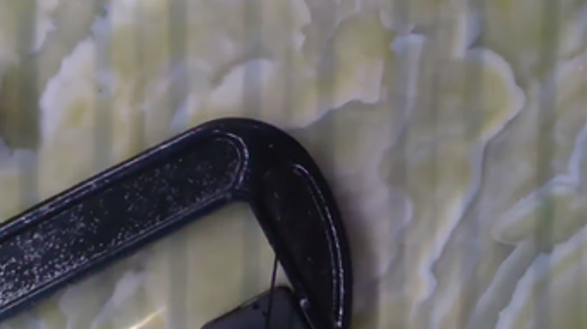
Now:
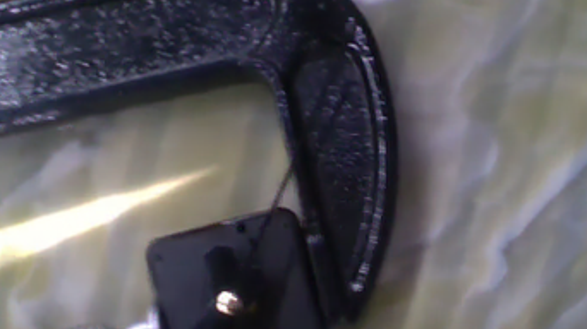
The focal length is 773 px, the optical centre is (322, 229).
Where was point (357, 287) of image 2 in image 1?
[339, 323]
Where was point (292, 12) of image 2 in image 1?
[252, 155]
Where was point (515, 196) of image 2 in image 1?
[430, 231]
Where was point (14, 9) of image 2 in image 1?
[67, 199]
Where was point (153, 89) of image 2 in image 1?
[173, 228]
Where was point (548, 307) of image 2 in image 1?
[469, 299]
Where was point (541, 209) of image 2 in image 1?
[449, 236]
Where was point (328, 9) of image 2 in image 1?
[275, 146]
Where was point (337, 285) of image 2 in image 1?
[326, 326]
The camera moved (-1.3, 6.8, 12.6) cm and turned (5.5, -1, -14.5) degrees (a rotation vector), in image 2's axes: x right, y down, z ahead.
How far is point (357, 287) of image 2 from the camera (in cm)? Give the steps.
Match in image 1: (339, 323)
Lens distortion: small
Corrected for the turn = (339, 323) rotated by (-5.5, 1, 14.5) degrees = (319, 402)
Parallax in y = 402 − 287 = 115 px
Pixels from centre = 402 − 229 = 173 px
Depth = (focal length × move down − pixels from centre × move ahead) ÷ parallax = (773 × 6.8 − 173 × 12.6) ÷ 115 = (5256.4 − 2179.8) ÷ 115 = 3076.6 ÷ 115 = 26.8 cm
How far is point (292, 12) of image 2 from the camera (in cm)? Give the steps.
Match in image 1: (252, 155)
Lens distortion: small
Corrected for the turn = (252, 155) rotated by (-5.5, 1, 14.5) degrees = (277, 215)
Parallax in y = 215 − 12 = 203 px
Pixels from centre = 215 − 229 = -14 px
Depth = (focal length × move down − pixels from centre × move ahead) ÷ parallax = (773 × 6.8 − (-14) × 12.6) ÷ 203 = (5256.4 − (-176.4)) ÷ 203 = 5432.8 ÷ 203 = 26.8 cm
